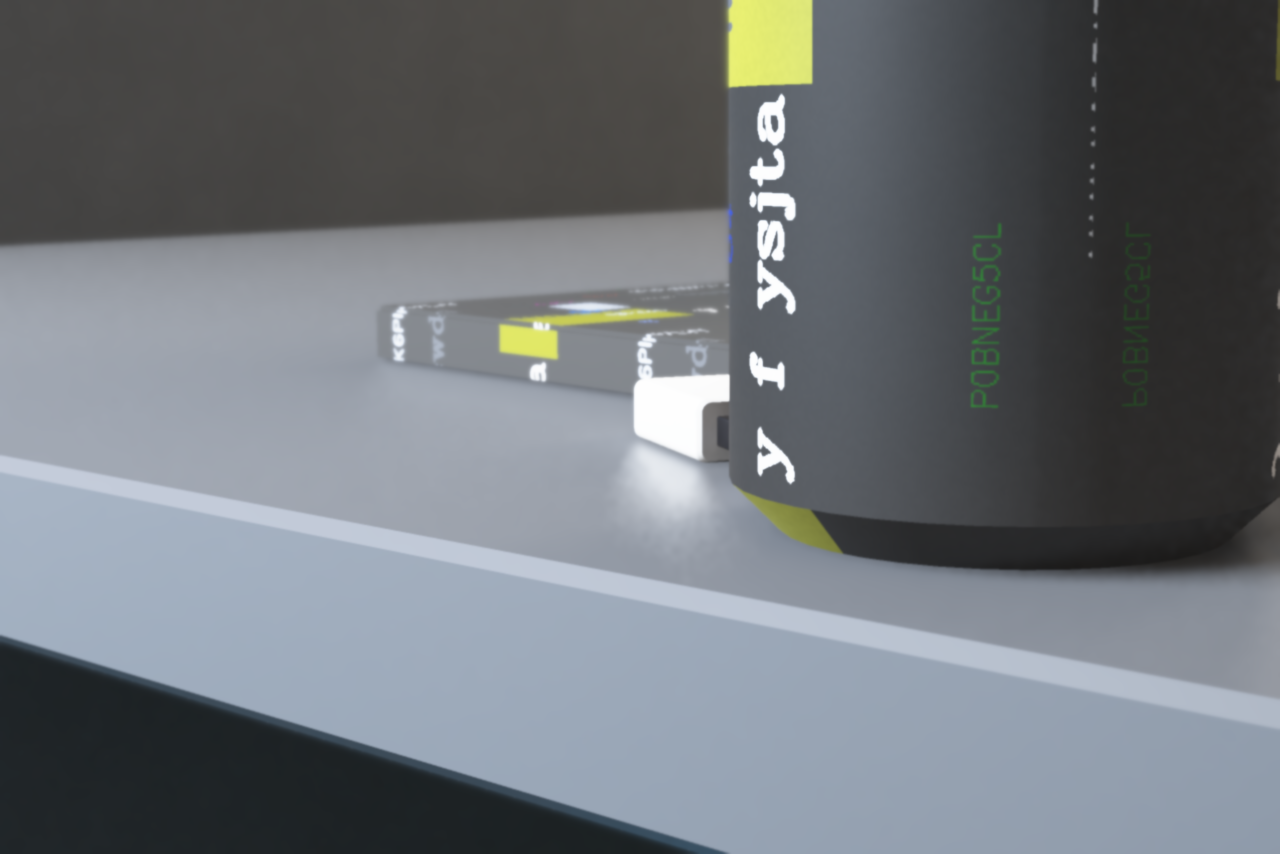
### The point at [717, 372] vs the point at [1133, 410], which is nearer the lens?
the point at [1133, 410]

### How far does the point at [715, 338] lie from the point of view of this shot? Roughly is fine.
~385 millimetres

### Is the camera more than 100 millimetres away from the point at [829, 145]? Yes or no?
yes

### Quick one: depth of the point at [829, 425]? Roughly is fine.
~241 millimetres

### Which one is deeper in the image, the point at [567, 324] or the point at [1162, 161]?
the point at [567, 324]

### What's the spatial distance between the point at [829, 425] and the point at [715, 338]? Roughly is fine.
~145 millimetres

